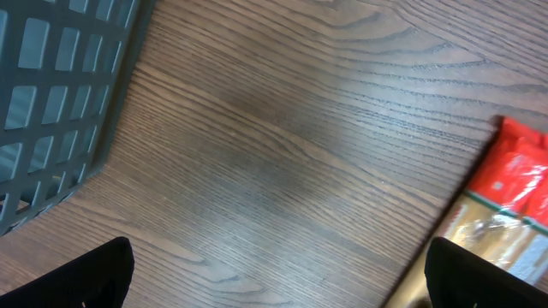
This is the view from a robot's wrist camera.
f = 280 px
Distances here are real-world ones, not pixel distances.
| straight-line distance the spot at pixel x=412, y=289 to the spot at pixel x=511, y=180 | 5.3 inches. |
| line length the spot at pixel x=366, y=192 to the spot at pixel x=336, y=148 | 2.0 inches. |
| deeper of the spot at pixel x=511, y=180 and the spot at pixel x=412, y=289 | The spot at pixel x=412, y=289. |
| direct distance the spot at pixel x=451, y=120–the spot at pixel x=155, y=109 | 10.7 inches. |
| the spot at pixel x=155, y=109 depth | 10.6 inches. |
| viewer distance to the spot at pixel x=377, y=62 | 9.3 inches. |
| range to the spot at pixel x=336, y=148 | 10.1 inches. |
